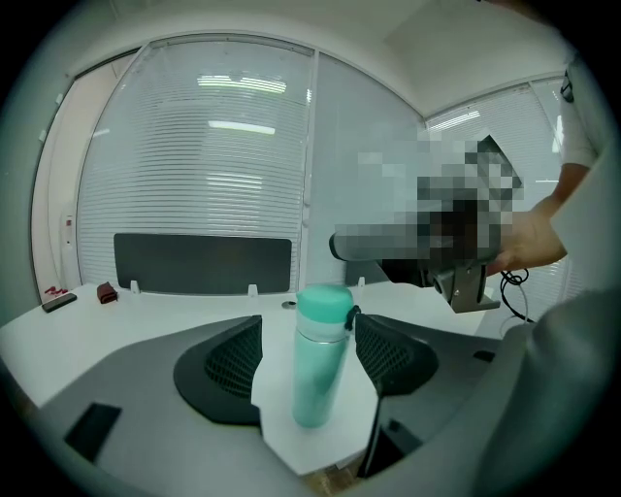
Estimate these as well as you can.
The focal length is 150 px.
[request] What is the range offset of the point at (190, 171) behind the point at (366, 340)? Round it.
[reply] 40 centimeters
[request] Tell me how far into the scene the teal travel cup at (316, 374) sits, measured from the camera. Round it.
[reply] 13 centimeters
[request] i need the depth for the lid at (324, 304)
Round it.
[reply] 13 centimeters
